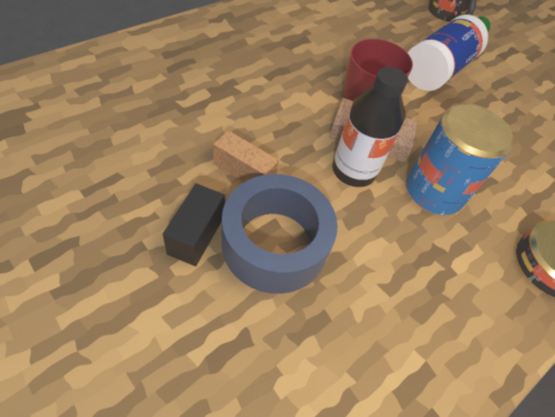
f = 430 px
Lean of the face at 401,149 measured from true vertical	1 degree
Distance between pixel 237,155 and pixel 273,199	65 mm
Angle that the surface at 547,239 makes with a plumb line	90 degrees
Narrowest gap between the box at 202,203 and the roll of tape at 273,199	6 mm
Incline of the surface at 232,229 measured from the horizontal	0 degrees
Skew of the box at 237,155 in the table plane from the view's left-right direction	33 degrees
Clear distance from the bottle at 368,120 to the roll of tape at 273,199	65 mm
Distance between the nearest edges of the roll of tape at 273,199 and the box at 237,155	9 mm
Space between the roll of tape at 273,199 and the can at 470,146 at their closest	120 mm
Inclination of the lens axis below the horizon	55 degrees
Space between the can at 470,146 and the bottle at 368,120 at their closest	35 mm
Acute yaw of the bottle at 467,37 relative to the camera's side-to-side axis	46 degrees
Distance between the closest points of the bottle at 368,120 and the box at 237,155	73 mm
